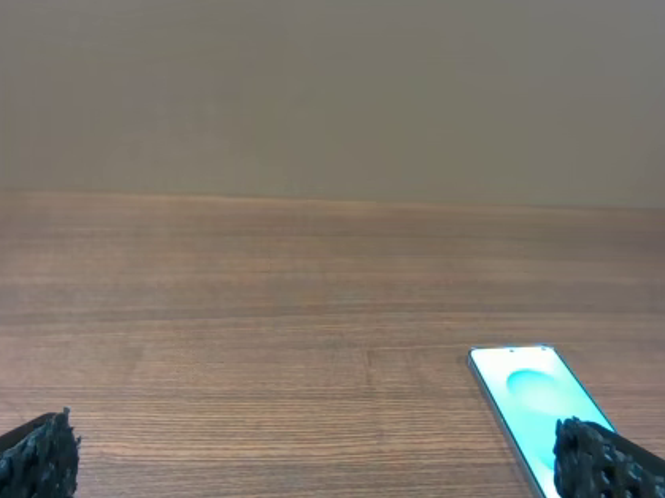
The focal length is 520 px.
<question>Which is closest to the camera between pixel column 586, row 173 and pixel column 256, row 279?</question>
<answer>Pixel column 256, row 279.</answer>
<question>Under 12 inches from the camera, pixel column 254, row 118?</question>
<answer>No.</answer>
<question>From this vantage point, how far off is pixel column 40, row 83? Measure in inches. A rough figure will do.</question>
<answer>Approx. 21 inches.</answer>
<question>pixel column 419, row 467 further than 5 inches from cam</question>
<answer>Yes.</answer>
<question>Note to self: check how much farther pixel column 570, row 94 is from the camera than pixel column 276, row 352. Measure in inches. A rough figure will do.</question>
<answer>Approx. 9 inches.</answer>
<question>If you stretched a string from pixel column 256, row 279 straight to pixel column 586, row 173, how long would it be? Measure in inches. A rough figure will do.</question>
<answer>Approx. 18 inches.</answer>
